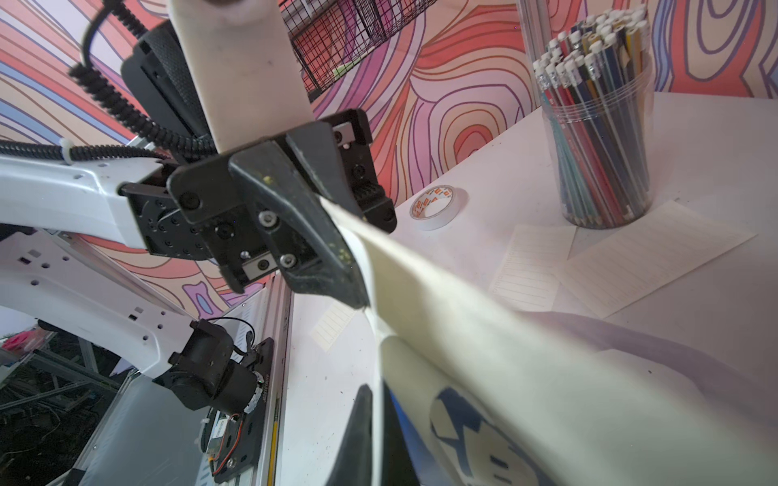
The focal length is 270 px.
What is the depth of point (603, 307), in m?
0.266
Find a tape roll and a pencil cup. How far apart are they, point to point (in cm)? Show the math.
Tape roll: pixel (439, 196), depth ≈ 52.5 cm
Pencil cup: pixel (598, 127), depth ≈ 25.5 cm
Gap in the image plane ≈ 8.9 cm
Depth gap = 52.5 - 25.5 = 27.0 cm
Straight-line distance = sqrt(gap in the image plane^2 + depth gap^2) = sqrt(8.9^2 + 27.0^2) = 28.4 cm
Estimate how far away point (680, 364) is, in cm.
21.3
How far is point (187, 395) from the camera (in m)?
0.365
